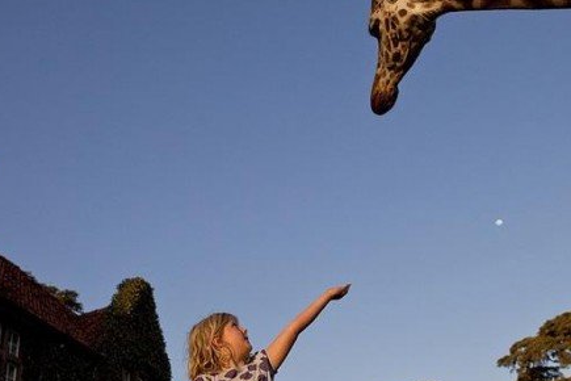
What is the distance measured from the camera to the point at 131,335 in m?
18.6

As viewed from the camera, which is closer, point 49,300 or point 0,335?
point 0,335

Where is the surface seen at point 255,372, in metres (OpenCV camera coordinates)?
(-0.14, 0.84, 2.91)

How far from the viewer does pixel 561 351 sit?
28.0 metres

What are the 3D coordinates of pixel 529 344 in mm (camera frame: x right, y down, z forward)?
(11432, 7221, 29424)

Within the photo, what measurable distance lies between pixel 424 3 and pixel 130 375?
1633 centimetres

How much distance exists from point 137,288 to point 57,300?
237 centimetres

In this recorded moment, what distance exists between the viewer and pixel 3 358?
14033 mm

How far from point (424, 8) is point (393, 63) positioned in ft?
1.83

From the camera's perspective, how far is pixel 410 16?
508 centimetres

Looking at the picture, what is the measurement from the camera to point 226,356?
3050mm

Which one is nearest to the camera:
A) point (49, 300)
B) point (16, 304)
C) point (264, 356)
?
point (264, 356)

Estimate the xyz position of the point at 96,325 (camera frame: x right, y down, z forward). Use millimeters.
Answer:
(-5335, 3804, 17985)

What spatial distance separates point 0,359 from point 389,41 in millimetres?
12242

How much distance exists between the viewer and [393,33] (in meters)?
5.27

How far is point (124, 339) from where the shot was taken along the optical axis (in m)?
18.1

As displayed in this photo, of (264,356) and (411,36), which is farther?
(411,36)

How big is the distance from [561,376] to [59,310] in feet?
71.7

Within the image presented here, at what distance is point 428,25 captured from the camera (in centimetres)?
509

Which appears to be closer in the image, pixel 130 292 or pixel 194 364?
pixel 194 364

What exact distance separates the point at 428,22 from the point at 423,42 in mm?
227

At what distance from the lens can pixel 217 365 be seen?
3.08 meters

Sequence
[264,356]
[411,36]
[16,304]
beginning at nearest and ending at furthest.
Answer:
[264,356] → [411,36] → [16,304]
